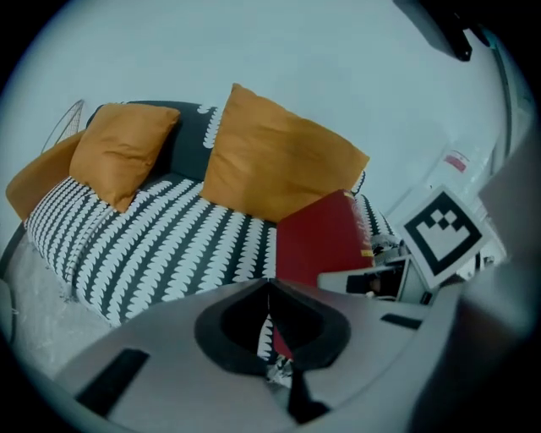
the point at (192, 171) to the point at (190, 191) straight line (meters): 0.101
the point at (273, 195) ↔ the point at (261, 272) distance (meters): 0.221
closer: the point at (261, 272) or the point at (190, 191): point at (261, 272)
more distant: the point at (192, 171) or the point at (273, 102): point at (192, 171)
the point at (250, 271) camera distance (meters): 0.289
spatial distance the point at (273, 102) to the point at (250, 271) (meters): 0.451
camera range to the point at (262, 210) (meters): 0.411
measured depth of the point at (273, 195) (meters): 0.383
